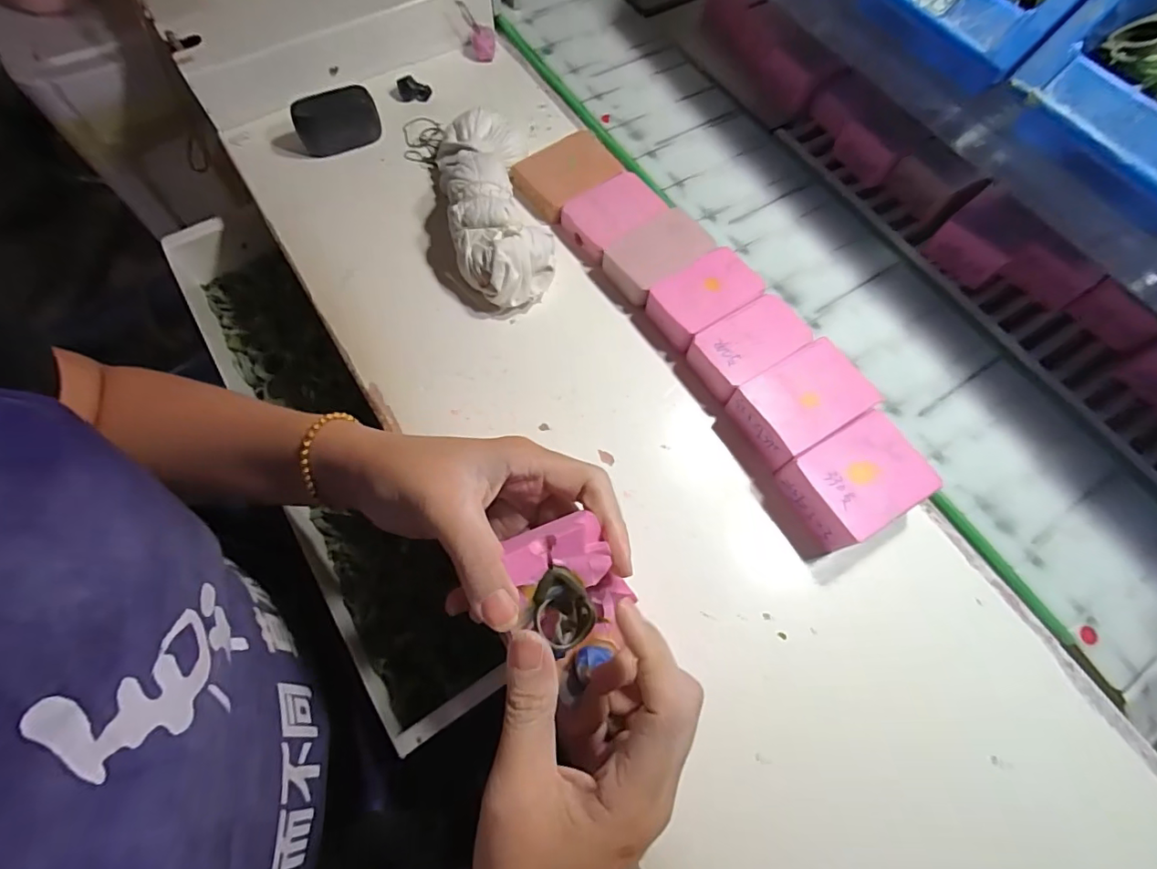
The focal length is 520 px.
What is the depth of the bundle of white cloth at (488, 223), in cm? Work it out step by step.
Edges: (463, 112), (527, 307)
Physical size ≈ 14.9 cm
Size in the image = √((527 - 463)² + (307 - 112)²) = 205 px
Depth = focal length · physical size / size in the image = 520 · 14.9 / 205 = 37.8 cm
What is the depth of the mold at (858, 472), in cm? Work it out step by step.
Edges: (802, 519), (911, 443)
Physical size ≈ 7.8 cm
Size in the image = √((911 - 802)² + (519 - 443)²) = 133 px
Depth = focal length · physical size / size in the image = 520 · 7.8 / 133 = 30.5 cm
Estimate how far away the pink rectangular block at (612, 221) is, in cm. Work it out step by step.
Edges: (574, 242), (647, 185)
Physical size ≈ 6.9 cm
Size in the image = √((647 - 574)² + (242 - 185)²) = 93 px
Depth = focal length · physical size / size in the image = 520 · 6.9 / 93 = 38.6 cm
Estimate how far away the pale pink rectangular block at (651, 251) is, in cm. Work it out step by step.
Edges: (613, 284), (695, 220)
Physical size ≈ 7.4 cm
Size in the image = √((695 - 613)² + (284 - 220)²) = 104 px
Depth = focal length · physical size / size in the image = 520 · 7.4 / 104 = 37.0 cm
